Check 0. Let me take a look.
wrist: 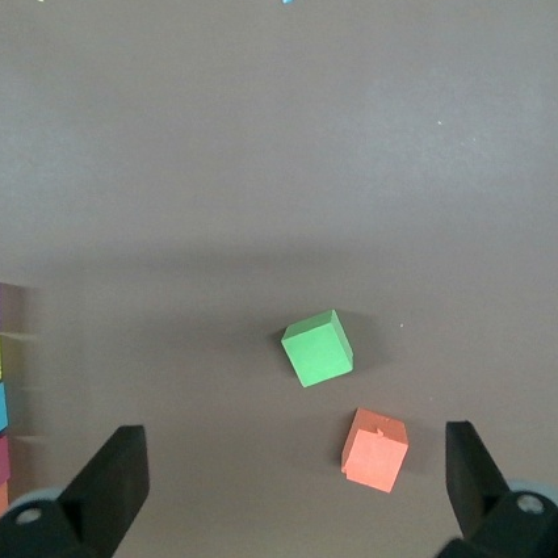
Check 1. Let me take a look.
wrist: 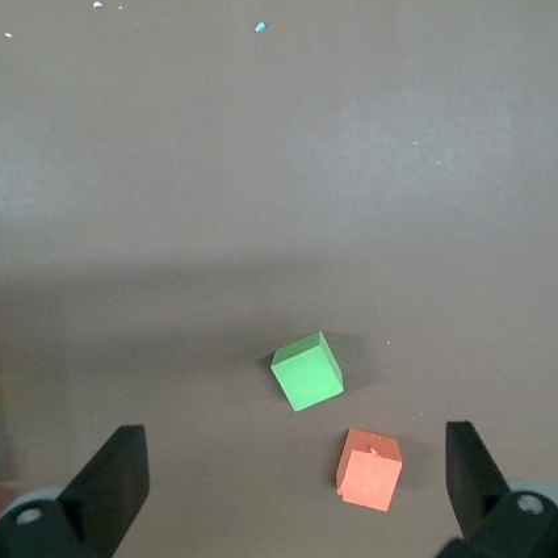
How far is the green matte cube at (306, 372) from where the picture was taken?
~55.8 cm
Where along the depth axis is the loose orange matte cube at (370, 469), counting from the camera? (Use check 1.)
~56.9 cm
